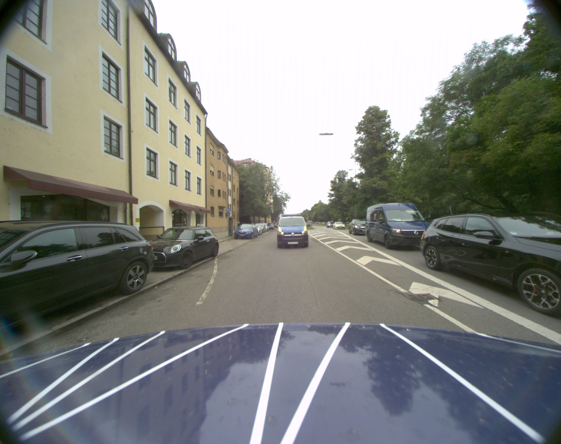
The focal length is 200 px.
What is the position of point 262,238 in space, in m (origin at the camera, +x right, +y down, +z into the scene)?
(-1.98, 1.48, 20.50)

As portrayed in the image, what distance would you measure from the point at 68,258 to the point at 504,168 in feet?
52.5

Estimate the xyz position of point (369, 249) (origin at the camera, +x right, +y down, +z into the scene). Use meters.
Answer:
(4.96, 1.41, 11.16)

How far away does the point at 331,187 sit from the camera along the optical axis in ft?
186

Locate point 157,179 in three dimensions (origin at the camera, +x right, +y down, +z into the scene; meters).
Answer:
(-9.05, -3.21, 14.32)

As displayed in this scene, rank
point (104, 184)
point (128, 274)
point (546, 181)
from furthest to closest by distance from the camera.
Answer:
point (546, 181), point (104, 184), point (128, 274)

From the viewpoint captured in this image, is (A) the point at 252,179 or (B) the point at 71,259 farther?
(A) the point at 252,179

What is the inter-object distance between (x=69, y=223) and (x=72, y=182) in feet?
5.90

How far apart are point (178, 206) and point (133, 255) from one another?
488 inches

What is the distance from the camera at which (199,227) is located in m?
21.0

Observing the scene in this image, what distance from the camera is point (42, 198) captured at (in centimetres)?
735

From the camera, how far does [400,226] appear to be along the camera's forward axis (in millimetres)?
9786

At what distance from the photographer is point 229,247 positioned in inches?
527

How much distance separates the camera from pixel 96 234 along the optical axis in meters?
3.97

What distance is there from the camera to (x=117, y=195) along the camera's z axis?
409 inches

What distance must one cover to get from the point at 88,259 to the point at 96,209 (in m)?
8.78

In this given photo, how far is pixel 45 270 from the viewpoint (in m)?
2.93

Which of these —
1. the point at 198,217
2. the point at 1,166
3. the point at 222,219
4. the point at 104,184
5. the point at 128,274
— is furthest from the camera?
the point at 222,219

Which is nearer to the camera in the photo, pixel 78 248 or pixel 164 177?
pixel 78 248

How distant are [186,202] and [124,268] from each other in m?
16.0

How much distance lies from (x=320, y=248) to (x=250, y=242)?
744cm

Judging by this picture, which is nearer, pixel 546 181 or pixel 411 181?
pixel 546 181

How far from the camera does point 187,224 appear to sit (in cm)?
1967
